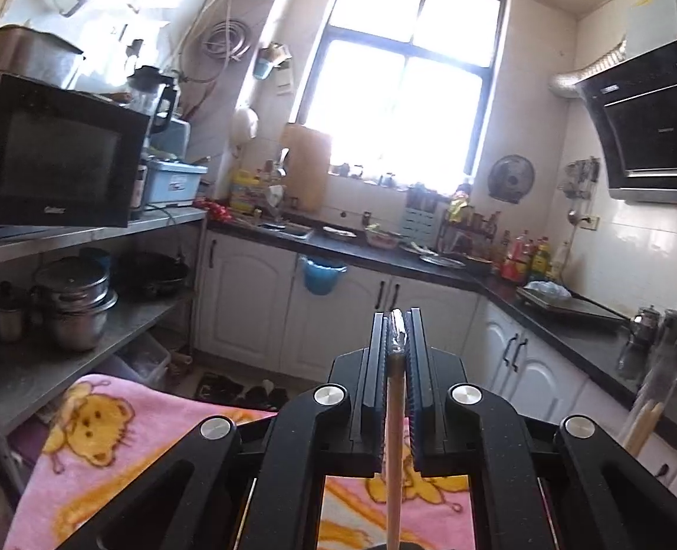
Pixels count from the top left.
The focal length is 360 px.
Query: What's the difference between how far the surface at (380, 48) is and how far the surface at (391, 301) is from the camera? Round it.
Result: Depth difference is 0.4 m.
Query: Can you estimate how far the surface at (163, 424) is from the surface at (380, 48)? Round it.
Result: About 2.3 m apart.
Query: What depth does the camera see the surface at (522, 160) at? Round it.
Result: The surface at (522, 160) sits about 1.9 m away.
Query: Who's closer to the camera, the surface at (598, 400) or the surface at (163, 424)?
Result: The surface at (163, 424) sits closer.
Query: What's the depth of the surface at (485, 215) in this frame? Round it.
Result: Close to 2.0 m.
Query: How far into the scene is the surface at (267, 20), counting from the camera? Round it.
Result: Roughly 1.6 m from the viewpoint.
